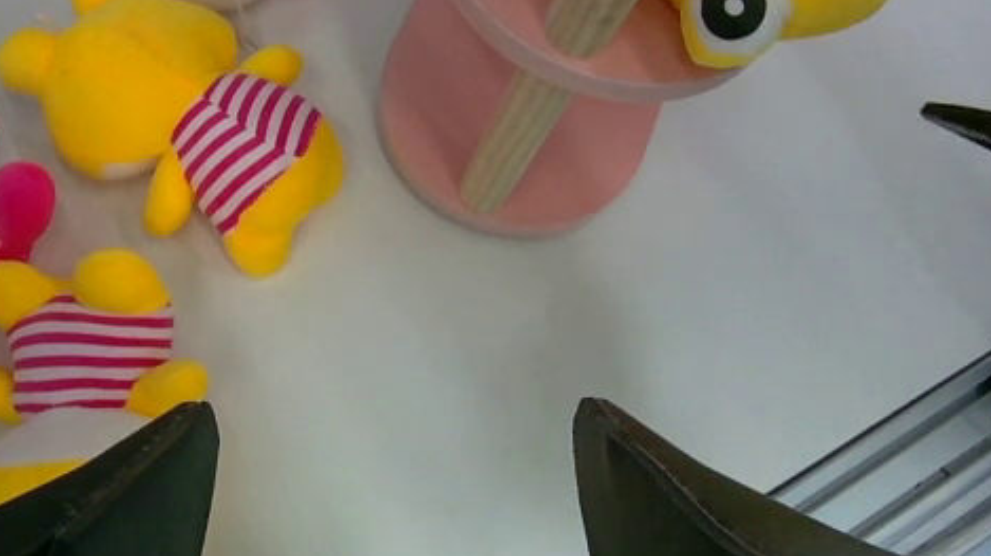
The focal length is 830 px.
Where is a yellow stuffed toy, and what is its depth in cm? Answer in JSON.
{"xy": [138, 83], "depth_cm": 44.5}
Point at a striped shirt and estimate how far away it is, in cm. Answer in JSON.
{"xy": [241, 136], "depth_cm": 44.4}
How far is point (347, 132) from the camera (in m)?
0.54
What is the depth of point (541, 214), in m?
0.51
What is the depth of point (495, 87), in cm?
52.2
